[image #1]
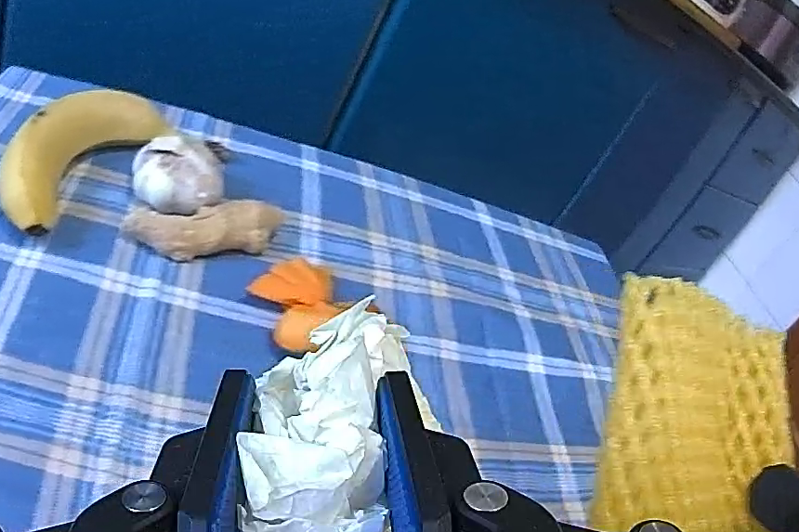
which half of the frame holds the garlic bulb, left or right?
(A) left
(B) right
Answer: (A) left
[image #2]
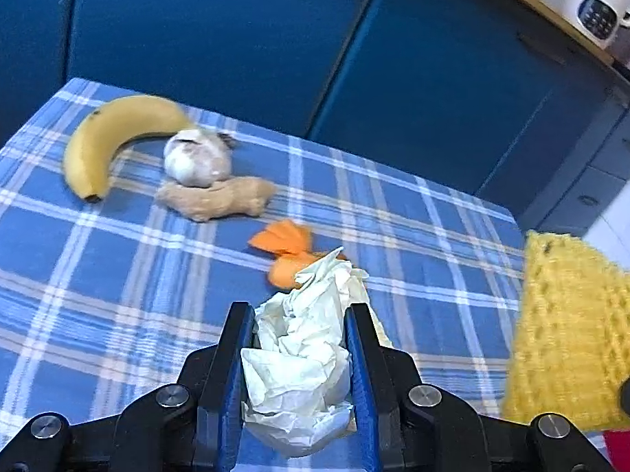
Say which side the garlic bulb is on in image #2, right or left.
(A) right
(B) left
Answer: (B) left
